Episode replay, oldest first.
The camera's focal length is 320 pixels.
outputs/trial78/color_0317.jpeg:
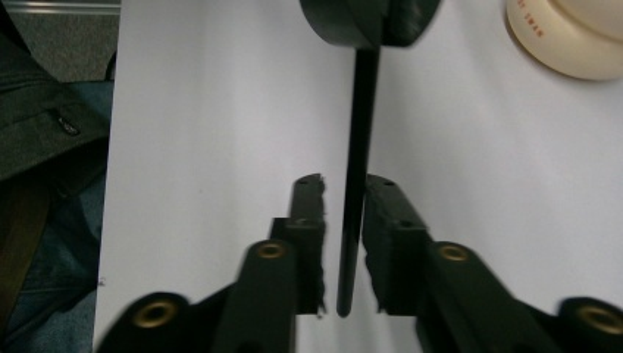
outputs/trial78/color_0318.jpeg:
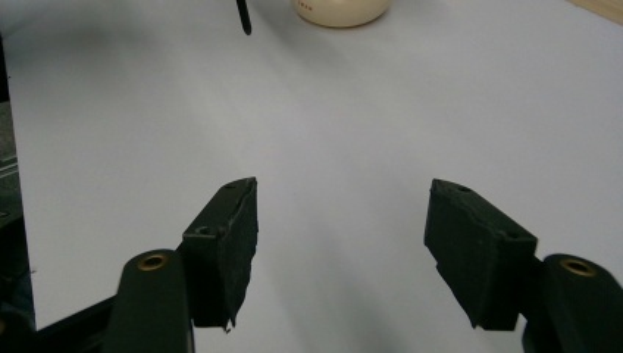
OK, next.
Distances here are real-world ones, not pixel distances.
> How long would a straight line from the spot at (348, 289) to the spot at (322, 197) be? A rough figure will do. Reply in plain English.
approx 57 mm
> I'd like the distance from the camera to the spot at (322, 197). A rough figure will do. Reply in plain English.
I'd estimate 198 mm.
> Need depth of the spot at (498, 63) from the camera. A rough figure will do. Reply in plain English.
It's roughly 259 mm from the lens.
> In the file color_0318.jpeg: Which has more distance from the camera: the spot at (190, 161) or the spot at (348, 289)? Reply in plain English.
I think the spot at (190, 161).
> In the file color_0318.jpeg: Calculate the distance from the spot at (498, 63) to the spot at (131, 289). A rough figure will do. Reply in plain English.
About 297 mm apart.
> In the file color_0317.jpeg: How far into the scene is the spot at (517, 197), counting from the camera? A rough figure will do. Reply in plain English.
Maybe 176 mm.
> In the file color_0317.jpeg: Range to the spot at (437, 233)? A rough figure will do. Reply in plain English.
The spot at (437, 233) sits about 163 mm away.
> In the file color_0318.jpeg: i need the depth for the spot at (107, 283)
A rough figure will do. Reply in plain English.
About 174 mm.
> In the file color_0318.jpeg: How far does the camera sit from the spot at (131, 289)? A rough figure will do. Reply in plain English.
That's 61 mm.
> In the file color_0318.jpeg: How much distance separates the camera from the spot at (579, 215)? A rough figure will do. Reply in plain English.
The depth is 182 mm.
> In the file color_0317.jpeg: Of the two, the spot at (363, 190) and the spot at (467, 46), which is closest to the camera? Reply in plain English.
The spot at (363, 190) sits closer.
